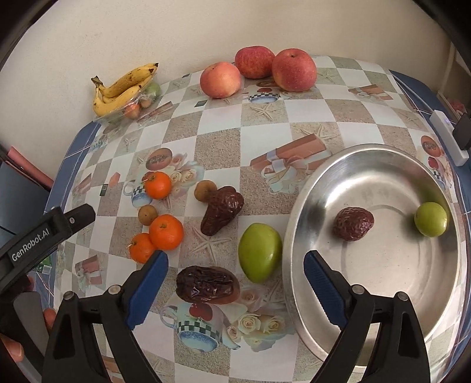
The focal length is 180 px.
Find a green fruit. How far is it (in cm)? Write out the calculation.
Location: (260, 246)
Endpoints: (243, 271), (275, 230)
Span in the image = √((275 − 243)² + (271 − 230)²) = 52 px
True span ≈ 4.4 cm
Distance from the camera = focal length × true span / span in the image = 180 × 4.4 / 52 = 15.2 cm
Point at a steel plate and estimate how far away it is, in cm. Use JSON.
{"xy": [378, 178], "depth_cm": 15.9}
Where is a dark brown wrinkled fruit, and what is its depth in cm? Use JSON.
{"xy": [352, 222], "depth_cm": 13.2}
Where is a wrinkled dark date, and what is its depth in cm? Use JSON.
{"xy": [215, 285], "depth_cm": 15.1}
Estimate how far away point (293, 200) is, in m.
0.184
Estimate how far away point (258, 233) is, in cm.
14.8
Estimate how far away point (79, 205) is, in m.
0.287
